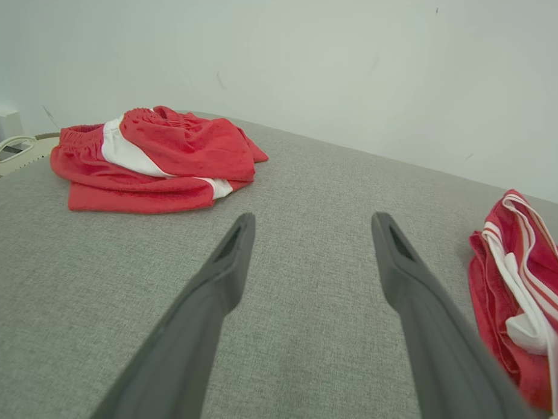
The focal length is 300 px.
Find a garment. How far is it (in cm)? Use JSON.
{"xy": [160, 161], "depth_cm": 24.6}
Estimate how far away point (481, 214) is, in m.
0.34
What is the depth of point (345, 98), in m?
0.59
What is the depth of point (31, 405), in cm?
13.7
